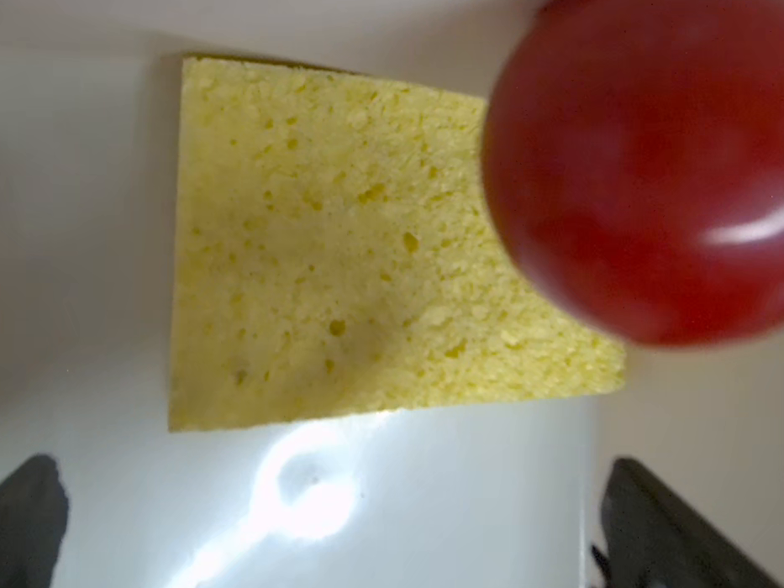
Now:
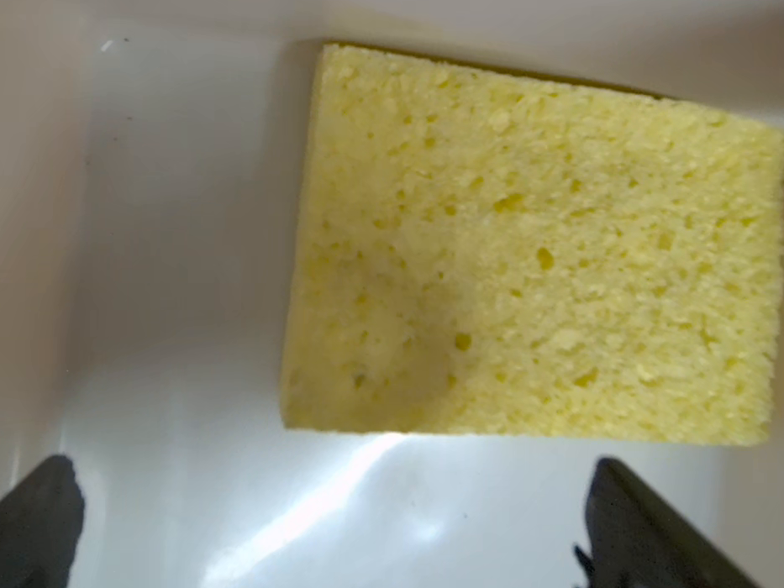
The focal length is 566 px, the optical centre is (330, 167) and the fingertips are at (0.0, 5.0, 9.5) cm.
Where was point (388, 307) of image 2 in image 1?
[263, 303]
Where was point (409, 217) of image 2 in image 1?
[277, 215]
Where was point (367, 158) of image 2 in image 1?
[232, 163]
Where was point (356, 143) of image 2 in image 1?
[221, 149]
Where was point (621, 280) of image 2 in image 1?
[481, 255]
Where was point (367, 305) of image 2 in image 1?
[243, 303]
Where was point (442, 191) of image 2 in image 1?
[307, 189]
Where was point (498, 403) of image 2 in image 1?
[376, 382]
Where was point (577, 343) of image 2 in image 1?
[446, 317]
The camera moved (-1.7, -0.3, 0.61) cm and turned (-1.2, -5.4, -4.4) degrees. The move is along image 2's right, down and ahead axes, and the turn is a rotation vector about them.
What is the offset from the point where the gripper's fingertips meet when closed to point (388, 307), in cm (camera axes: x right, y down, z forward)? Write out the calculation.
Same point in image 1: (263, 303)
Lens distortion: small
Without the rotation = (263, 303) rotated by (1.2, 5.4, 4.4) degrees = (307, 286)
Shift in x = 307 − 388 = -81 px
Pixels from centre = 307 − 330 = -23 px
Depth = (focal length × move right − pixels from centre × move ahead) / shift = (566 × (-1.7) − (-23) × 0.61) / (-81) = (-962.2 − (-14.03)) / (-81) = -948.17 / (-81) = 11.7 cm
Right of the camera ≈ 1.2 cm
Down from the camera ≈ 2.7 cm
From the fingertips = (right, down, depth) − fingertips = (1.2, 2.7, 11.7) − (0.0, 5.0, 9.5) = (1.2, -2.3, 2.2) cm
Would the fingertips close on that exact spot? no
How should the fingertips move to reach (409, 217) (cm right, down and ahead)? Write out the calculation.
Same point in image 1: (277, 215)
Lens distortion: small
Without the rotation = (277, 215) rotated by (1.2, 5.4, 4.4) degrees = (327, 201)
Shift in x = 327 − 409 = -82 px
Pixels from centre = 327 − 330 = -3 px
Depth = (focal length × move right − pixels from centre × move ahead) / shift = (566 × (-1.7) − (-3) × 0.61) / (-82) = (-962.2 − (-1.83)) / (-82) = -960.37 / (-82) = 11.7 cm
Right of the camera = (x − centre x) × depth / focal length = (409 − 330) × 11.7 / 566 = 1.6 cm
Down from the camera = (y − centre y) × depth / focal length = (217 − 167) × 11.7 / 566 = 1.0 cm
From the fingertips = (right, down, depth) − fingertips = (1.6, 1.0, 11.7) − (0.0, 5.0, 9.5) = (1.6, -4.0, 2.2) cm
Would the fingertips close on that exact spot? no
